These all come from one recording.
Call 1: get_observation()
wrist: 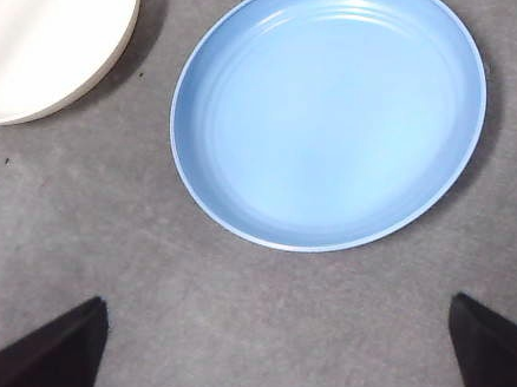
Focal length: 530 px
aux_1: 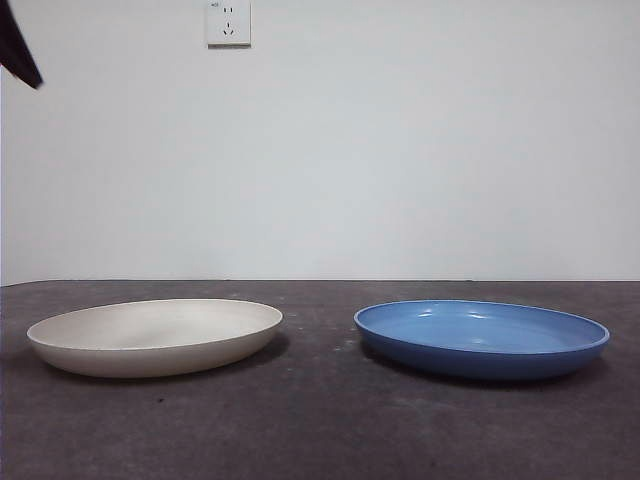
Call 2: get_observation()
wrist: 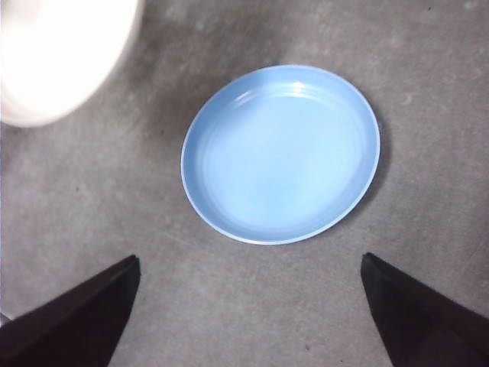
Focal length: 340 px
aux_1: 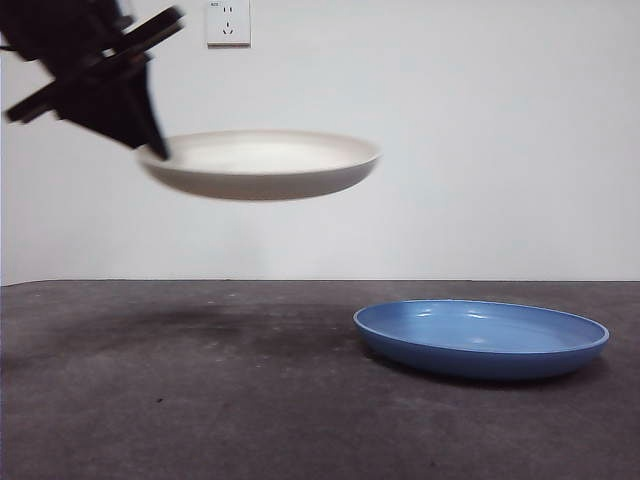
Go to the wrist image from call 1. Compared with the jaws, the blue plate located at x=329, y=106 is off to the right.
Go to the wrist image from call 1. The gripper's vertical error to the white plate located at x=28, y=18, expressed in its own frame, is 4cm up.
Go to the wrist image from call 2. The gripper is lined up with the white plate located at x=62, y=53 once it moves 17cm to the left and 7cm up.
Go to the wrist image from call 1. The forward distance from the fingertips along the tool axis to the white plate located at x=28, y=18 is 37cm.
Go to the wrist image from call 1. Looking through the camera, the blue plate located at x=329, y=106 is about 35cm away.
